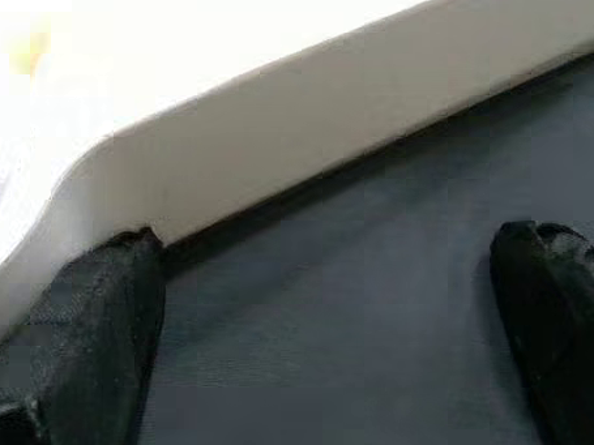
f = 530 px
The spot at (230, 218) and the spot at (530, 419): which of them is farther from the lens? The spot at (230, 218), by depth.
How far does the camera sit from the spot at (127, 347)? No need to be exact. 81 mm.
Less than 60 mm between the lens and the spot at (270, 163)? True or false? false
Estimate depth: the spot at (460, 289). No need to be exact. Its depth is about 105 mm.
Can you estimate how far the spot at (270, 163) is from the spot at (154, 283)? No need to be exact. Roughly 30 mm.
How far are the spot at (127, 347) and the spot at (503, 230) from each other? No need to be exact. About 69 mm.
Distance of the spot at (503, 230) from the lens? No need to be exact. It's about 99 mm away.
